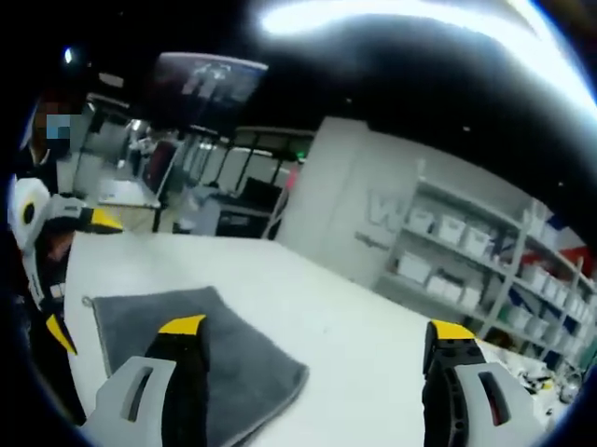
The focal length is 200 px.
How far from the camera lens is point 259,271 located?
75.5cm

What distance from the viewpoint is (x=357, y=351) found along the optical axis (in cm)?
45.7

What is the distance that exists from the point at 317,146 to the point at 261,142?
6.190 ft

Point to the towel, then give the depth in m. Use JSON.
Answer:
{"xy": [233, 358], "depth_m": 0.283}

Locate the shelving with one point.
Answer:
(466, 261)

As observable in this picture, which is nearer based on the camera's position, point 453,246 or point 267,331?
point 267,331

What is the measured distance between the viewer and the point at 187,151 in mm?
5093

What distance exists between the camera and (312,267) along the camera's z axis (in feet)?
3.521

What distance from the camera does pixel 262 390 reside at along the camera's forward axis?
0.239 metres

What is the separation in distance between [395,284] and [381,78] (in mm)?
2604

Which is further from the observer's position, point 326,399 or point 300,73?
point 300,73

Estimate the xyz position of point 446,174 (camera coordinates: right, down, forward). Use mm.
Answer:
(1895, -804, 2209)

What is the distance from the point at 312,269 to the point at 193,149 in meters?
6.197

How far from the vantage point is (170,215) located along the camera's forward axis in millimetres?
3090

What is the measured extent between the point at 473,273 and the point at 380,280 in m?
1.361

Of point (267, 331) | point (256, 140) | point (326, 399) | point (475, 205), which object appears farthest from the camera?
point (256, 140)

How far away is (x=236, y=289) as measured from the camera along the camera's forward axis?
0.553 metres

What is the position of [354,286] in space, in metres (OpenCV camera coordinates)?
(0.238, 0.289, 1.013)

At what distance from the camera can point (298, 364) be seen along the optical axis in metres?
0.336
